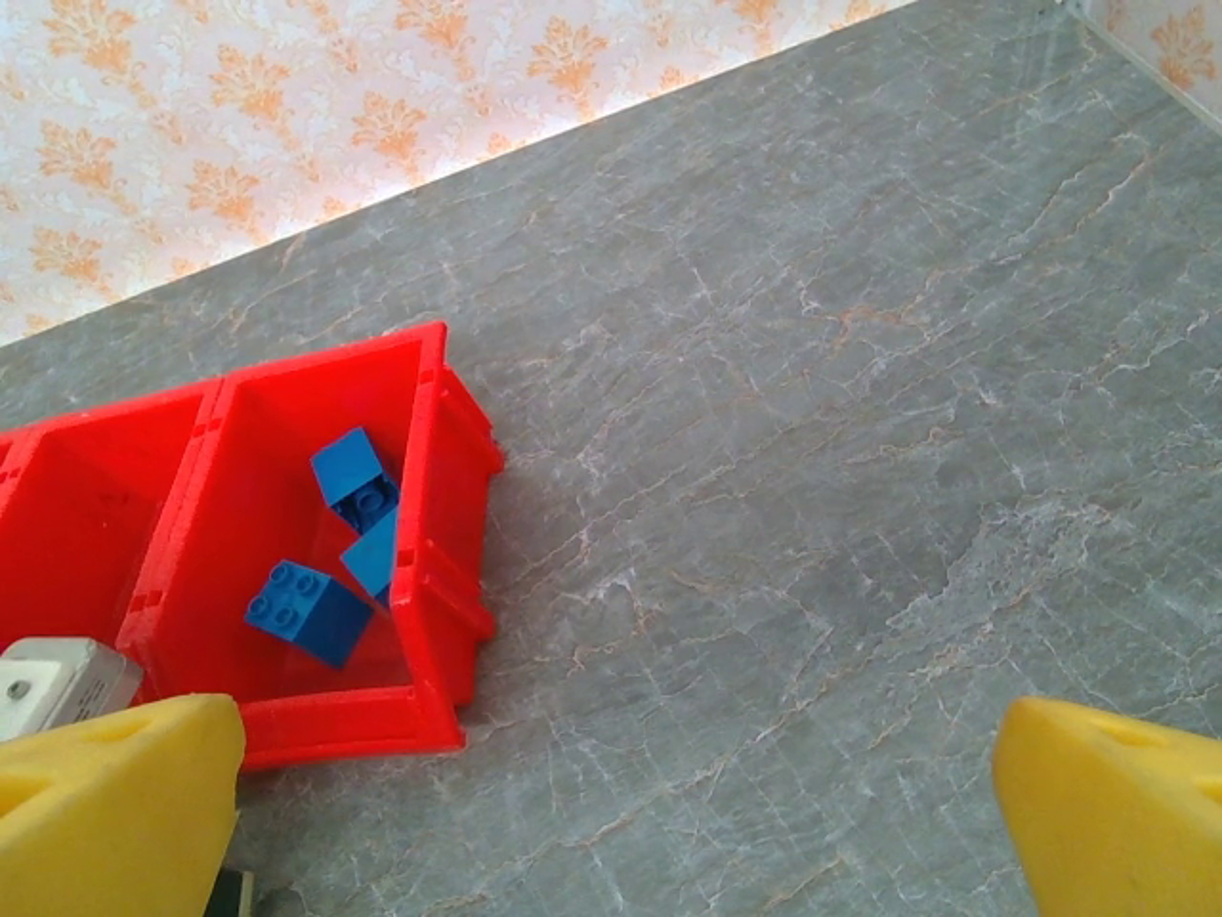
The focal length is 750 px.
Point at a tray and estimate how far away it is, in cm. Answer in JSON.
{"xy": [449, 478], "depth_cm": 33.7}
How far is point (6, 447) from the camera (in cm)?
39.8
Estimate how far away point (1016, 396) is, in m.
0.330
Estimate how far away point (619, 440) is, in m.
0.379
